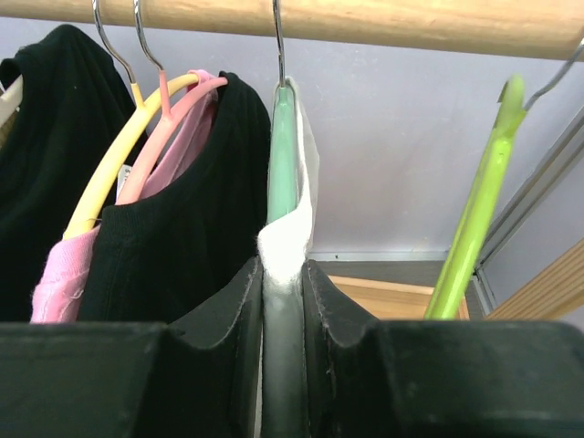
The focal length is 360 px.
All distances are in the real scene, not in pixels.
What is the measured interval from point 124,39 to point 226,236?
27.2 centimetres

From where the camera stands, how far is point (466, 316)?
2.036ft

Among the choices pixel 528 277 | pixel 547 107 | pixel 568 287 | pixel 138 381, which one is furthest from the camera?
pixel 528 277

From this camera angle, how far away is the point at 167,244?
217mm

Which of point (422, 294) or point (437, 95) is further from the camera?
point (422, 294)

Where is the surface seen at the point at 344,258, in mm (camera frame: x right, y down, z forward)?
(121, 75, 759)

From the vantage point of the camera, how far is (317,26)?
17.0cm

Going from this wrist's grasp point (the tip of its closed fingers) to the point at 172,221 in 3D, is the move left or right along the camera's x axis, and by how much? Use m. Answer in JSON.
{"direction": "left", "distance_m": 0.069}

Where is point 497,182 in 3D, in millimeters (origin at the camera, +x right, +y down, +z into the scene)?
(126, -24, 213)

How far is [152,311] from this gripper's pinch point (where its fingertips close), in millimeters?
97

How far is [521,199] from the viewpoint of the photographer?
62.8 centimetres

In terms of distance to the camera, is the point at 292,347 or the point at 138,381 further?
the point at 292,347

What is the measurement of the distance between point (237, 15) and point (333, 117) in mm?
352

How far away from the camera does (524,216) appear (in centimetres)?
64.6

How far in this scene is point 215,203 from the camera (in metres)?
0.32

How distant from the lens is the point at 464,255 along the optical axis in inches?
7.80

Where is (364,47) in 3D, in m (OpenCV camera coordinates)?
(0.093, -0.211, 0.429)

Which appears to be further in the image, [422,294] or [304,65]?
[422,294]

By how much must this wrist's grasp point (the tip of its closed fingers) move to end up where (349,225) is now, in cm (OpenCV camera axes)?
(12.3, -1.2, 55.4)

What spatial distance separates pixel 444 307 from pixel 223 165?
0.22m

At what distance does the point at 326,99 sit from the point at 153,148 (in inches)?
13.00

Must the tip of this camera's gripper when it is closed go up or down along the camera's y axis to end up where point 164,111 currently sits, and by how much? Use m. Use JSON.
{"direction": "up", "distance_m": 0.086}

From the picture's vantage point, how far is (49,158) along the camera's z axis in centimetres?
27.3

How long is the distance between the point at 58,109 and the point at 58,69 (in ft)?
0.12

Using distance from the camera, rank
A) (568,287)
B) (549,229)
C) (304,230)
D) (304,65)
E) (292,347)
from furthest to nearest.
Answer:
1. (549,229)
2. (304,65)
3. (568,287)
4. (304,230)
5. (292,347)

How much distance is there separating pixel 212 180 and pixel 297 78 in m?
0.23

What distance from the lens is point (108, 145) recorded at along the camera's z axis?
0.36 metres
